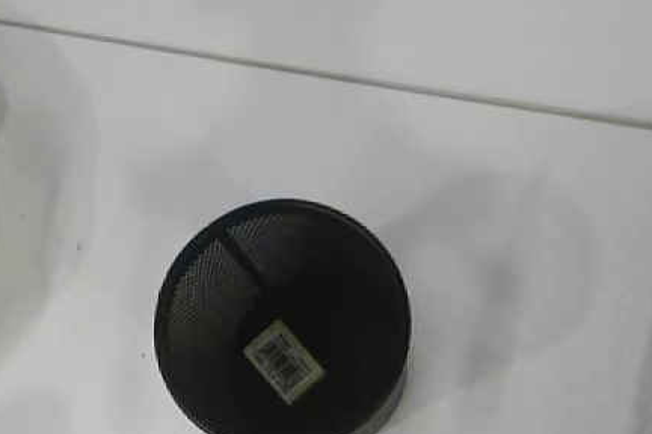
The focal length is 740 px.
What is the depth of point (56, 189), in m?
0.37
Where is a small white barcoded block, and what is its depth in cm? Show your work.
Position in the image: (286, 363)
Opposite edges: (259, 333), (308, 391)
Size in pixels = √((308 - 259)² + (391 - 333)²) = 76 px
Physical size ≈ 3.4 cm
Depth = focal length × physical size / size in pixels = 740 × 3.4 / 76 = 33.1 cm
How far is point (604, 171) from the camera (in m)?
0.33
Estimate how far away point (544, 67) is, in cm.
34.5
